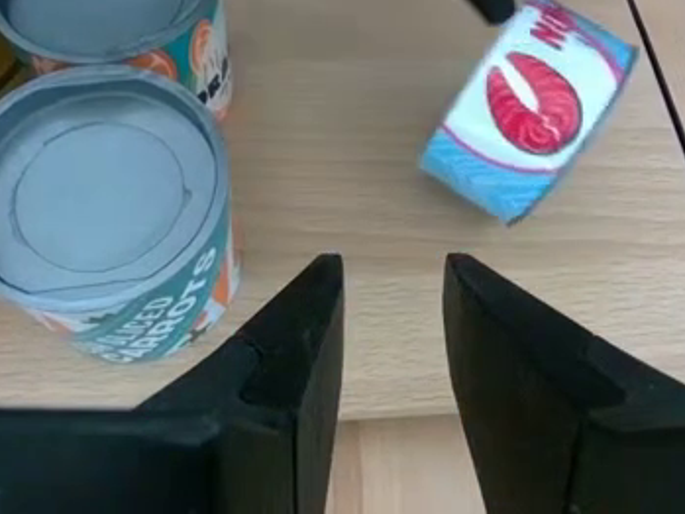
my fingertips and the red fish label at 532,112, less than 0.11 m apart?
yep
